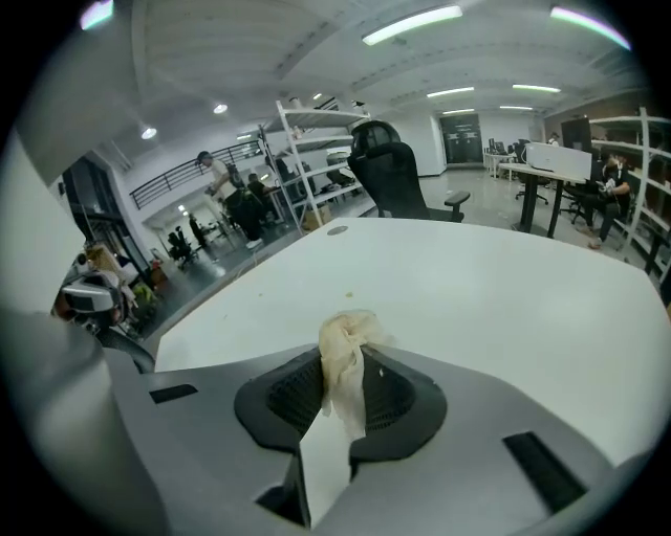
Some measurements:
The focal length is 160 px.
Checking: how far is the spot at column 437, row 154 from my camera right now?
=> around 436.8 cm
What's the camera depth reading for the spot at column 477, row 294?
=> around 13.8 cm
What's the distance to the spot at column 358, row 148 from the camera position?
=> around 68.6 cm
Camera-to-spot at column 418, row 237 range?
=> around 26.6 cm
